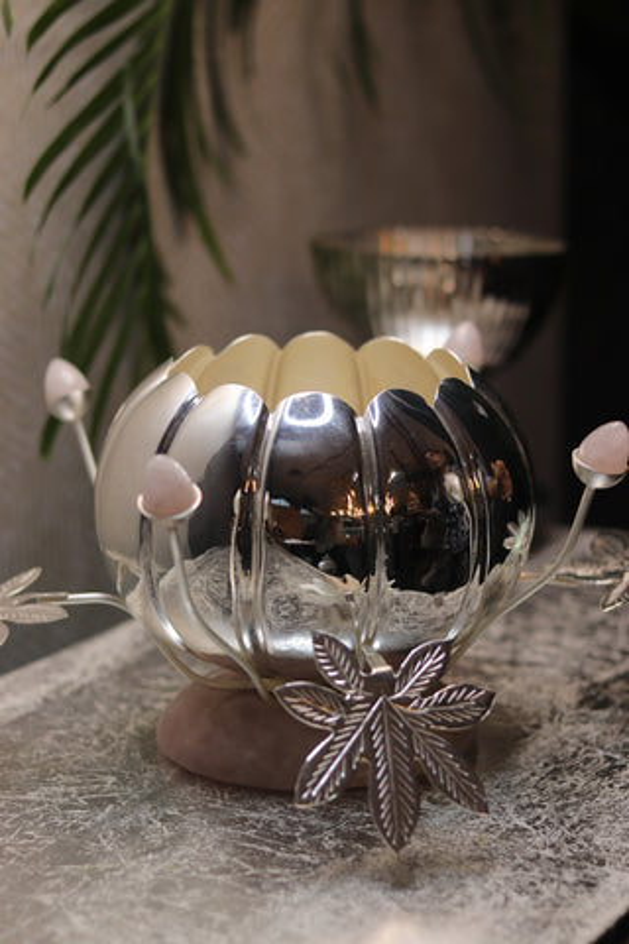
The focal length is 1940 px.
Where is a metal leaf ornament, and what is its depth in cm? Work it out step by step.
Pixel: (386, 732)
Endpoints: (287, 683), (484, 791)
Apparent size = sqrt((484 - 287)^2 + (791 - 683)^2) = 225 px
Real size: about 7.5 cm
Distance = focal length * real size / apparent size = 1940 * 7.5 / 225 = 64.7 cm
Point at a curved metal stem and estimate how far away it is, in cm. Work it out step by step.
Pixel: (201, 618)
Endpoints: (170, 526), (262, 697)
Apparent size = sqrt((262 - 170)^2 + (697 - 526)^2) = 194 px
Real size: about 7.0 cm
Distance = focal length * real size / apparent size = 1940 * 7.0 / 194 = 70.0 cm
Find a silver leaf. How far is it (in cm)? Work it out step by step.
Pixel: (392, 775)
Endpoints: (384, 699), (398, 850)
Apparent size = sqrt((398 - 384)^2 + (850 - 699)^2) = 152 px
Real size: about 5.0 cm
Distance = focal length * real size / apparent size = 1940 * 5.0 / 152 = 63.8 cm
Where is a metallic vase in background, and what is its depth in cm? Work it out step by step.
Pixel: (441, 284)
Endpoints: (317, 274), (555, 292)
Apparent size = sqrt((555 - 317)^2 + (292 - 274)^2) = 239 px
Real size: about 12.8 cm
Distance = focal length * real size / apparent size = 1940 * 12.8 / 239 = 103.9 cm
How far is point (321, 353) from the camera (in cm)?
71.9
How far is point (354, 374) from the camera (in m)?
0.711
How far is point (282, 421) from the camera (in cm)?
68.6
